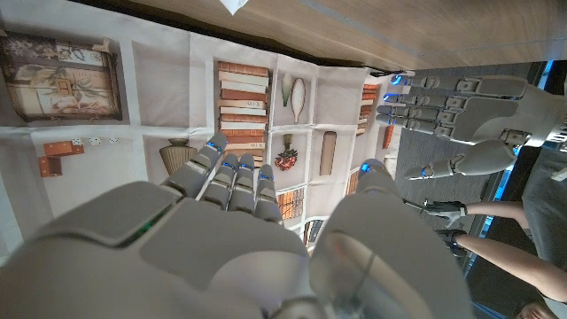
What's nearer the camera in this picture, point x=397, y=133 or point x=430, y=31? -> Point x=430, y=31.
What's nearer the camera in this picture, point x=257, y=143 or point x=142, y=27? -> Point x=142, y=27.
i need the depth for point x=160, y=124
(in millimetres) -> 415 mm.
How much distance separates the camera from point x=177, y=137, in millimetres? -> 436 mm.
